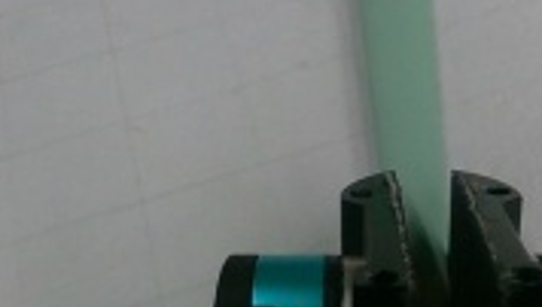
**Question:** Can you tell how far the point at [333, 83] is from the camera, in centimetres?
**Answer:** Around 13.4 cm.

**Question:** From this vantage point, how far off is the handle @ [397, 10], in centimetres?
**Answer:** Depth: 13.9 cm.

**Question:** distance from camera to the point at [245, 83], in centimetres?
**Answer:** It's roughly 13.8 cm from the lens.

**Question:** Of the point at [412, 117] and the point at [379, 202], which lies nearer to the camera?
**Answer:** The nearer one is the point at [379, 202].

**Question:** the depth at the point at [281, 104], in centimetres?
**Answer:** The camera is 13.3 cm from the point at [281, 104].

